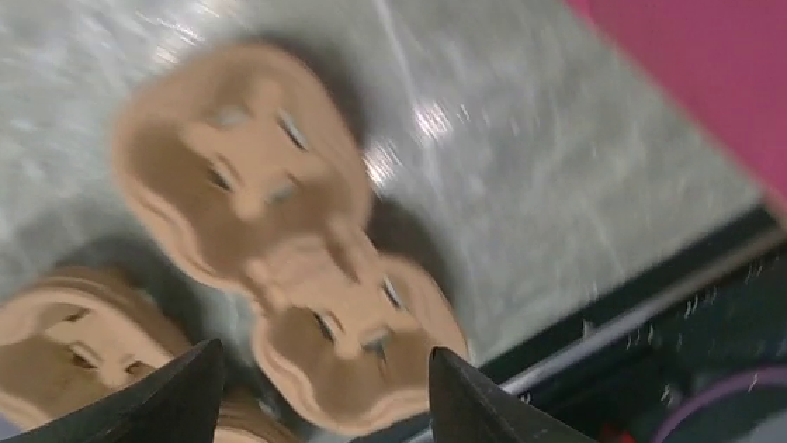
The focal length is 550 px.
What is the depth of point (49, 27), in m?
0.25
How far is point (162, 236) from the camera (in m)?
0.26
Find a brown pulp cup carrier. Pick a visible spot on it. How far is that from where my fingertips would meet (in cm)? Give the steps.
Where the fingertips would meet: pixel (324, 357), depth ≈ 14.9 cm
Brown pulp cup carrier: pixel (238, 158), depth ≈ 28.1 cm
Forward = object depth − fingertip depth = 28.1 − 14.9 = 13.2 cm
Right of the fingertips ≈ -5.0 cm
Down from the fingertips ≈ -8.6 cm
Straight-line distance = √(forward² + right² + down²) = √(13.2² + (-5.0)² + (-8.6)²) = 16.5 cm
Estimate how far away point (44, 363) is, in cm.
30.7
